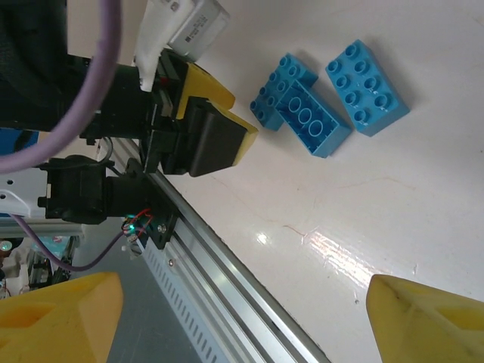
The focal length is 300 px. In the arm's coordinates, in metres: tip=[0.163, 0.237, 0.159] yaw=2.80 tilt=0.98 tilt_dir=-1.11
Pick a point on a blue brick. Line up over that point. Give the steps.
Blue brick: at (373, 105)
Going straight down, the gripper lands at: (410, 256)
Offset right in the picture: about -0.008 m
Offset up in the picture: about 0.100 m
Picture right, in the arm's axes = (cos(yaw), sin(yaw)) = (cos(2.80), sin(2.80)) = (-0.942, 0.335)
Picture up, in the arm's axes = (-sin(yaw), cos(yaw)) = (-0.335, -0.942)
Move = offset right * picture right + offset up * picture up = -0.008 * (-0.942, 0.335) + 0.100 * (-0.335, -0.942) = (-0.026, -0.097) m
Goal = tip + move = (0.163, 0.237) + (-0.026, -0.097) = (0.137, 0.140) m
Distance to move = sqrt((-0.026)^2 + (-0.097)^2) = 0.100 m
Lined up already (within 0.02 m)? 0.100 >= 0.02, so no
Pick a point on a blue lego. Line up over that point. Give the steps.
Blue lego: at (316, 124)
Going straight down, the gripper lands at: (410, 256)
Offset right in the picture: about -0.056 m
Offset up in the picture: about 0.100 m
Picture right, in the arm's axes = (cos(yaw), sin(yaw)) = (cos(2.80), sin(2.80)) = (-0.942, 0.335)
Picture up, in the arm's axes = (-sin(yaw), cos(yaw)) = (-0.335, -0.942)
Move = offset right * picture right + offset up * picture up = -0.056 * (-0.942, 0.335) + 0.100 * (-0.335, -0.942) = (0.019, -0.113) m
Goal = tip + move = (0.163, 0.237) + (0.019, -0.113) = (0.182, 0.124) m
Distance to move = sqrt(0.019^2 + (-0.113)^2) = 0.115 m
Lined up already (within 0.02 m)? 0.115 >= 0.02, so no
